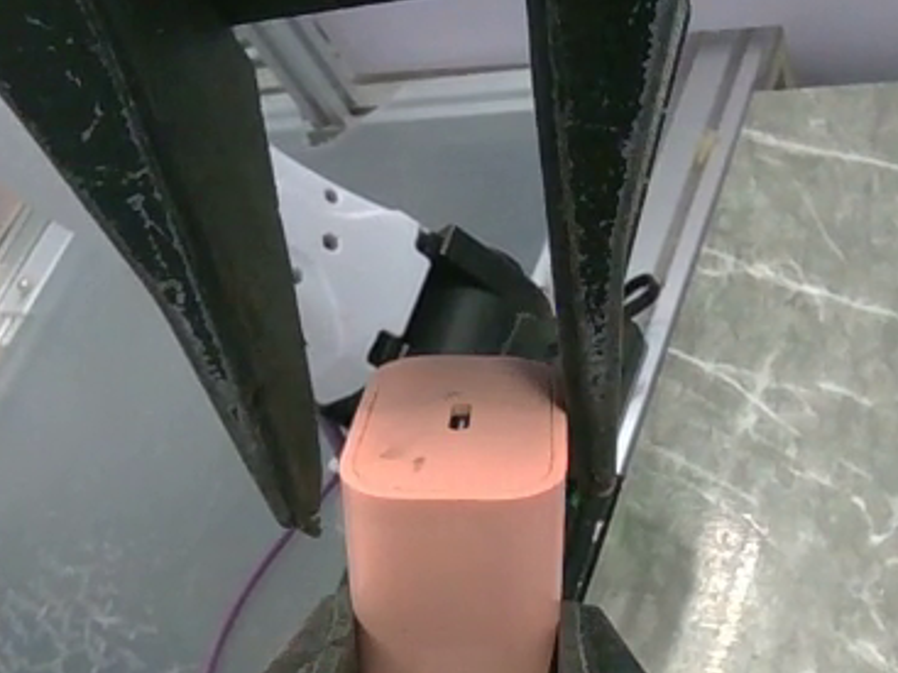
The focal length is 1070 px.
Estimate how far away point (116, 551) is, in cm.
61.2
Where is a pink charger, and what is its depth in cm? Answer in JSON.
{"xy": [456, 449], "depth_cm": 13.0}
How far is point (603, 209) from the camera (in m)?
0.122
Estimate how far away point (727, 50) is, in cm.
60.6
